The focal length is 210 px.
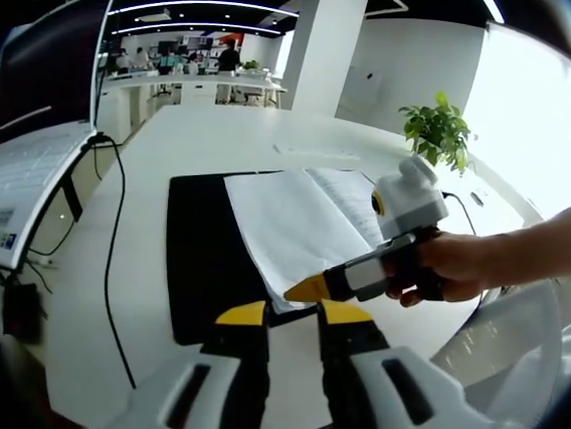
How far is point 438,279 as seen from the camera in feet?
0.55

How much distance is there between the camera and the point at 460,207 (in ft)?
1.90

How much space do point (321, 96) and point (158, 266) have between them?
10.353 ft

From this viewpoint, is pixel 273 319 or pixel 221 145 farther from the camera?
pixel 221 145

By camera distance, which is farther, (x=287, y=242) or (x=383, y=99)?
(x=383, y=99)

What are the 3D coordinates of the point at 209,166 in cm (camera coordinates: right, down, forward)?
(-16.9, -10.5, 44.3)

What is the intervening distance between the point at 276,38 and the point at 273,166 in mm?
7429

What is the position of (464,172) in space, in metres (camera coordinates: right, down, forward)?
(1.336, -0.296, 1.140)

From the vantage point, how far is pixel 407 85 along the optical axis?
2207 millimetres

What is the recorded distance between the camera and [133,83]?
1652 millimetres

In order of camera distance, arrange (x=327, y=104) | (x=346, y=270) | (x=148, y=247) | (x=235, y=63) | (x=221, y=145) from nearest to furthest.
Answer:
1. (x=346, y=270)
2. (x=148, y=247)
3. (x=221, y=145)
4. (x=327, y=104)
5. (x=235, y=63)

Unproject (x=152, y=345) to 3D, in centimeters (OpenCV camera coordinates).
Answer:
(-13.7, 13.6, 15.5)

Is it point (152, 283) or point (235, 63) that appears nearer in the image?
point (152, 283)

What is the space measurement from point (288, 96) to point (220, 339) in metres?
3.19

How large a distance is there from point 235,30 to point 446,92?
6.38 meters

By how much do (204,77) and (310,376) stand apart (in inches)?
118.46

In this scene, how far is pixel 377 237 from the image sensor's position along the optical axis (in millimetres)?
344

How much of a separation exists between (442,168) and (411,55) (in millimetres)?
2436

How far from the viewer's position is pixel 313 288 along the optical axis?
0.19m

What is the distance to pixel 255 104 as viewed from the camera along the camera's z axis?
3.95m

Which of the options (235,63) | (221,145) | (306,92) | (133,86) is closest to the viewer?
(221,145)

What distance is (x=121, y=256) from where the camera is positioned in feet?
0.73

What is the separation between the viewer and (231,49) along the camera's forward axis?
335.1cm
